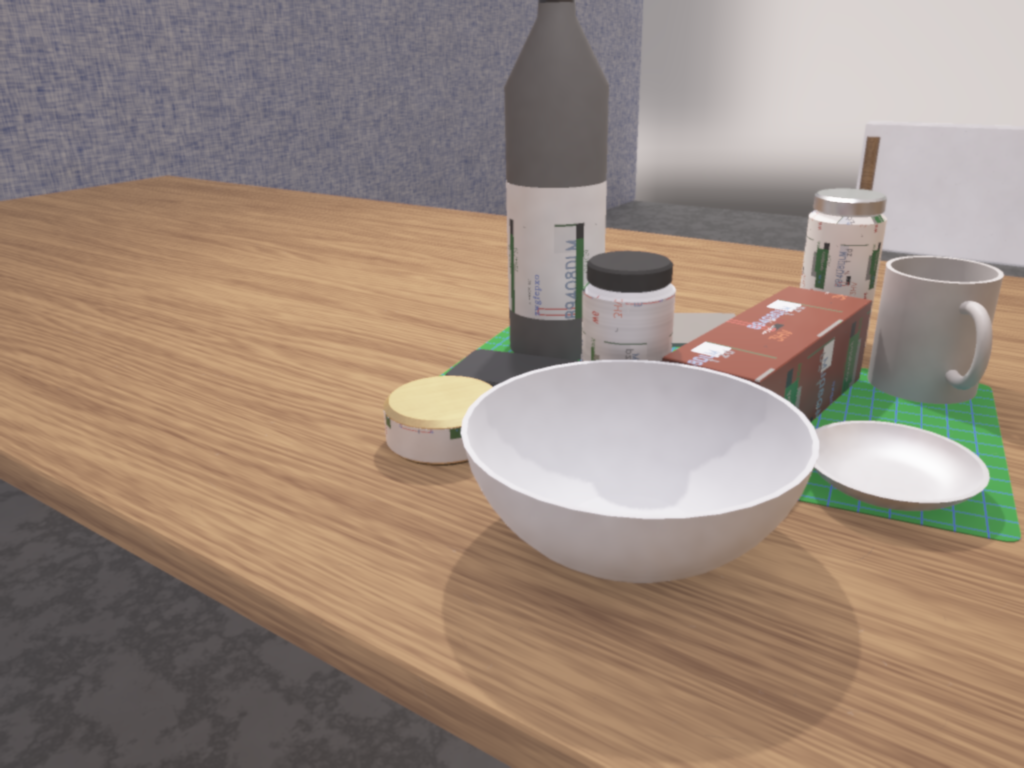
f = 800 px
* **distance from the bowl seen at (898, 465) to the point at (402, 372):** 402 millimetres.
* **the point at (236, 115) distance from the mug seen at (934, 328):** 2765 millimetres.
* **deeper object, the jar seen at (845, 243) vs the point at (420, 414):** The jar seen at (845, 243).
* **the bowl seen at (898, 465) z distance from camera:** 529 millimetres.
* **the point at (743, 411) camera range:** 492 millimetres.
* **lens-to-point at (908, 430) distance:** 541 millimetres.
